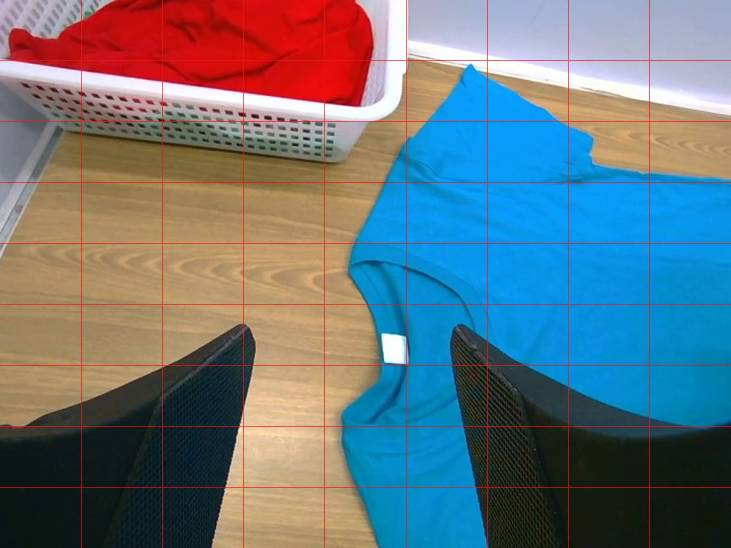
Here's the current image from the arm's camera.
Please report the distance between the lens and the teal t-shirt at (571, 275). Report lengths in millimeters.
429 millimeters from the camera.
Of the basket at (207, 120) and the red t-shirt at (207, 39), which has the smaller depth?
the basket
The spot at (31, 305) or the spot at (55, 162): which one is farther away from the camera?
The spot at (55, 162).
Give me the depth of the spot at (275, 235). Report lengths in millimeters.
The camera is 406 millimeters from the spot at (275, 235).
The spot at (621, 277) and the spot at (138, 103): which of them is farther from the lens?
That would be the spot at (621, 277).
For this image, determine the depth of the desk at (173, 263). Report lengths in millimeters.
Roughly 382 millimeters from the viewpoint.
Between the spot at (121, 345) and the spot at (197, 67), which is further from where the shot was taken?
That's the spot at (197, 67).
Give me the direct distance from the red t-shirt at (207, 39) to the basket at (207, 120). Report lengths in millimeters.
Somewhere around 124 millimeters.
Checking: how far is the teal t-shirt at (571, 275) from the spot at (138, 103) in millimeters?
It comes to 411 millimeters.
